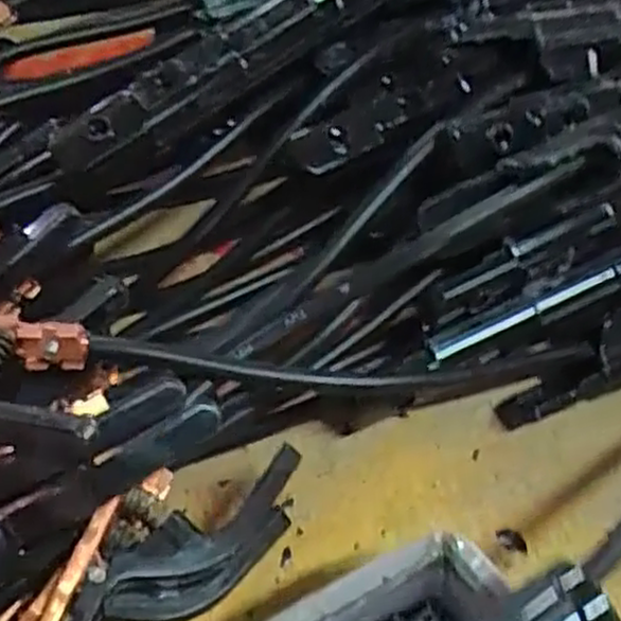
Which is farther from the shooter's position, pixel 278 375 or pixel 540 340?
pixel 540 340

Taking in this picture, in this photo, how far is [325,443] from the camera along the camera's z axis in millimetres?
356

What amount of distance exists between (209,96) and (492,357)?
171 mm

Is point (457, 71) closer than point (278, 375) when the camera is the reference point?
No

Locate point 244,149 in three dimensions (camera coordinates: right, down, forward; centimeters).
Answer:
(-3.2, -7.8, 38.4)

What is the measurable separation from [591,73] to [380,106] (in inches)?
3.89

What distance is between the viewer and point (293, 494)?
342 millimetres

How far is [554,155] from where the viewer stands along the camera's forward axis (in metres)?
0.320

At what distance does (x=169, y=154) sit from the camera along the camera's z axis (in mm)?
370

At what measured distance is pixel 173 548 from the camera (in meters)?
0.272

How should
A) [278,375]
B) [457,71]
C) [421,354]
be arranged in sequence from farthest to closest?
[457,71] > [421,354] > [278,375]

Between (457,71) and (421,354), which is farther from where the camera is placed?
(457,71)

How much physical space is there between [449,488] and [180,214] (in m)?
0.202

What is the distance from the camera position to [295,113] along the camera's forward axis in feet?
1.252

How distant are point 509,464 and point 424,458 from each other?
0.125ft

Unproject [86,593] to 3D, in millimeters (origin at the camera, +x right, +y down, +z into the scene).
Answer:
(-72, 91, 253)

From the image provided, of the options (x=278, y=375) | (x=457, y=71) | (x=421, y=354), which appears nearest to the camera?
(x=278, y=375)

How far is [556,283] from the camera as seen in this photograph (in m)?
0.352

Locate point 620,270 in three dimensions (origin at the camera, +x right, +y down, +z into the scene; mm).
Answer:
(140, -18, 360)

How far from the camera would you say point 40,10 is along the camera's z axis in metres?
0.481

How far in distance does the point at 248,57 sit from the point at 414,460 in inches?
7.73

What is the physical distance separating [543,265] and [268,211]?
126mm

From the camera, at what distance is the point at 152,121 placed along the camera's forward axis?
34.7 centimetres
